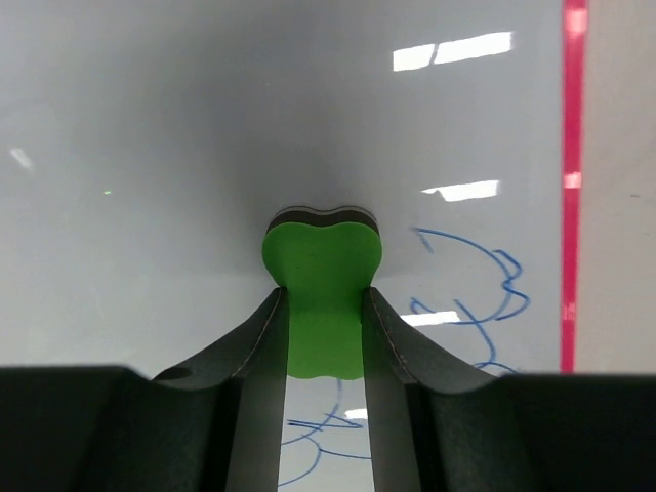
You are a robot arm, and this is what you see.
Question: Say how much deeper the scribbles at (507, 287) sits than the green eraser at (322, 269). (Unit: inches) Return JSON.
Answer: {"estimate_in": 1.3}

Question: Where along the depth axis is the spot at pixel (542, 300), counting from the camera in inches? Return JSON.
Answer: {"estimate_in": 6.7}

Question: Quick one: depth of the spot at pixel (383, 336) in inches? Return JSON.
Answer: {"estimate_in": 3.8}

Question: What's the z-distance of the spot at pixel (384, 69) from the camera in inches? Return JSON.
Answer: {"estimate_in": 4.9}

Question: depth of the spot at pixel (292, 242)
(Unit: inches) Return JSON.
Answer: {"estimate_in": 5.1}

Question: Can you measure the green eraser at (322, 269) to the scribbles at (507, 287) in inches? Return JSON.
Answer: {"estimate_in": 3.3}

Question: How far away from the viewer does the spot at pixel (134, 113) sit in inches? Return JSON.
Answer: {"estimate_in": 5.2}

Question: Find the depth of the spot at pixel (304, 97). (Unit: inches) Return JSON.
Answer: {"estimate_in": 5.1}

